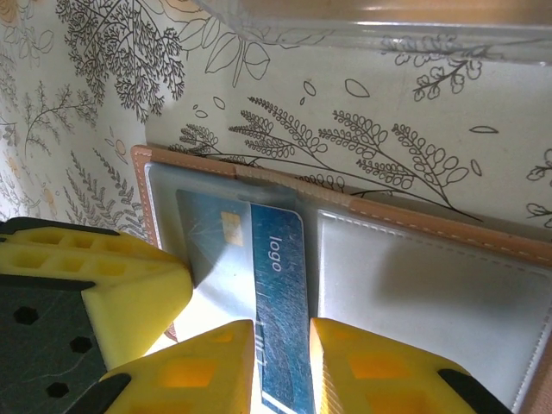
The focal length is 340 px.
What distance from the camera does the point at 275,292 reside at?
0.378ft

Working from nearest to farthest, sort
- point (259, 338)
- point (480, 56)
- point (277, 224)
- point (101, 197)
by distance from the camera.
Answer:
point (480, 56)
point (277, 224)
point (259, 338)
point (101, 197)

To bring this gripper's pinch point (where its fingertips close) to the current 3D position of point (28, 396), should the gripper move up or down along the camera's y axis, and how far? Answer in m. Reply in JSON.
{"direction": "down", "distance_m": 0.022}

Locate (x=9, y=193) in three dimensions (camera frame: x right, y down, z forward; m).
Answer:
(-0.243, -0.012, 0.301)

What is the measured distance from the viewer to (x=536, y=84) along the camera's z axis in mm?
61

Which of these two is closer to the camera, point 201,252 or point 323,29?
point 323,29

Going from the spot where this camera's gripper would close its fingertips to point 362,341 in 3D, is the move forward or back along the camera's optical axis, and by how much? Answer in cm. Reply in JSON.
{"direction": "back", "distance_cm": 1.9}

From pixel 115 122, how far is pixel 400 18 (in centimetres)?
12.9

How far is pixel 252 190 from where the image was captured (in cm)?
10.7

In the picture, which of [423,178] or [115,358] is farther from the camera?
[115,358]

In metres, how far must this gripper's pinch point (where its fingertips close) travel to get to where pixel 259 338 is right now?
0.041

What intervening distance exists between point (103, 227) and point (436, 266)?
0.188m

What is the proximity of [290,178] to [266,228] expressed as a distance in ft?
0.059

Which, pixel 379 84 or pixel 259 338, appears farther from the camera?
pixel 259 338

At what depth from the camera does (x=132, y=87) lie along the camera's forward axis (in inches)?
5.32

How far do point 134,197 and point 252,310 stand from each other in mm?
84

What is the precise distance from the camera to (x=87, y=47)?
14.5 centimetres

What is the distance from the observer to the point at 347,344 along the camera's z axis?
7.4cm

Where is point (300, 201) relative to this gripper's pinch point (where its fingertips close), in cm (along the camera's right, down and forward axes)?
(0.5, -3.7, 0.7)

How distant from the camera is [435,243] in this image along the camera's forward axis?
0.078 m

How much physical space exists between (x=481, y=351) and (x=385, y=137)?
0.055m

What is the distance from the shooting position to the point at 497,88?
65 mm

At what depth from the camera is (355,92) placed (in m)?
0.081

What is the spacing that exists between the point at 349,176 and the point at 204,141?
5.6cm

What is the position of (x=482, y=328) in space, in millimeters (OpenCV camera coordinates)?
(47, 28, 76)

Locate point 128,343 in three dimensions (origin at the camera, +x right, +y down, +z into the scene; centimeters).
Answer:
(-4.9, 4.5, 10.9)

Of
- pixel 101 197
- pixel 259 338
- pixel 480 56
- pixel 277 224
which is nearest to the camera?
pixel 480 56
